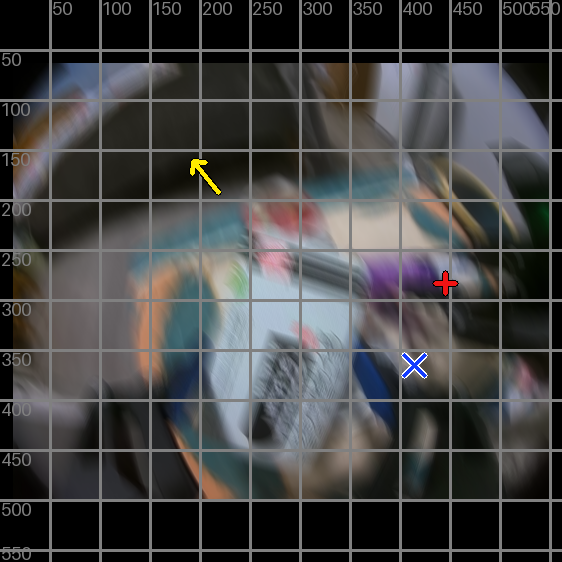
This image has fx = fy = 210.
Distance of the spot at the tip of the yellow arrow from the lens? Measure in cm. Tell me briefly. 55.5 cm.
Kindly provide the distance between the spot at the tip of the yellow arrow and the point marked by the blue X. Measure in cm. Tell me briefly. About 76.3 cm.
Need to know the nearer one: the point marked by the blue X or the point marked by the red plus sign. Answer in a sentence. That's the point marked by the red plus sign.
